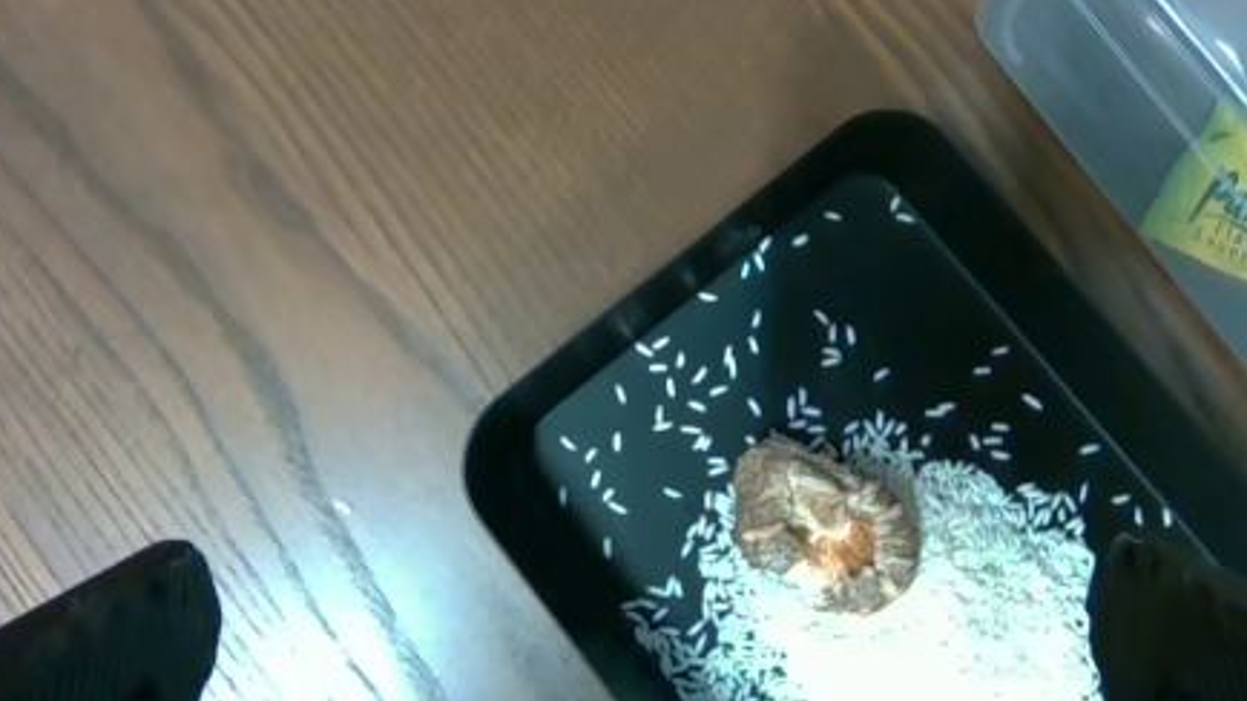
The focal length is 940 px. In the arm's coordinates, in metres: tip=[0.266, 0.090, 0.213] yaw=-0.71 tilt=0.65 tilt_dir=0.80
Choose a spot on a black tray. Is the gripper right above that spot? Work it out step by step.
Black tray: at (978, 326)
Where the gripper would land: (621, 481)
Error right in the image ≈ 0.123 m
Error up in the image ≈ 0.055 m
Image right, in the arm's axes = (cos(yaw), sin(yaw)) = (cos(-0.71), sin(-0.71)) = (0.758, -0.652)
Image up, in the arm's axes = (-sin(yaw), cos(yaw)) = (0.652, 0.758)
Move = error right × image right + error up × image up = 0.123 × (0.758, -0.652) + 0.055 × (0.652, 0.758) = (0.129, -0.039) m
New position = tip + move = (0.266, 0.090) + (0.129, -0.039) = (0.395, 0.051) m
Distance to move = √(0.129² + (-0.039)²) = 0.135 m
Lined up (within 0.02 m)? 0.135 ≥ 0.02, so no
